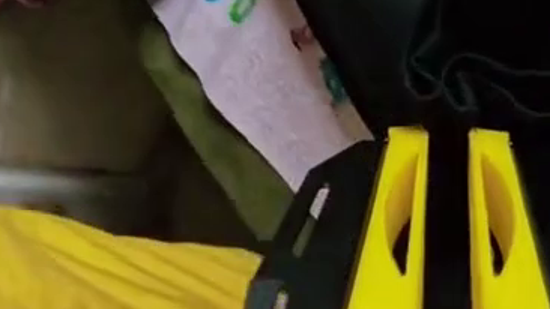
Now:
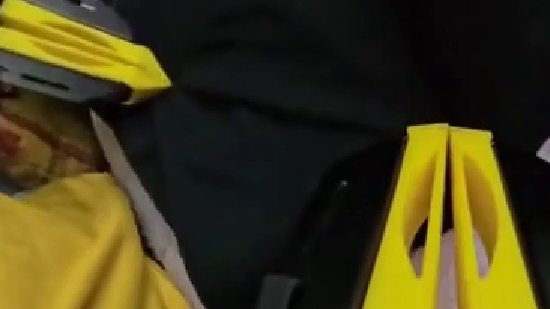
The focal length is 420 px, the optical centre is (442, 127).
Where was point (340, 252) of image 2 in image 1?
on the gripper
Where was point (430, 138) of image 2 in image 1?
moved
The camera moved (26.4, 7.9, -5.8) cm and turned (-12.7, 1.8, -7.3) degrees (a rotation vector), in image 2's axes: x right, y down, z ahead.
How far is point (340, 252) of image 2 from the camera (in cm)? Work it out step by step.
In image 1: it moves with the camera, so can't triangulate
Depth by eye ≈ 7.8 cm
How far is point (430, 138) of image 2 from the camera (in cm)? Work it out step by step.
In image 1: it moved, so can't triangulate
Depth by eye ≈ 11.0 cm
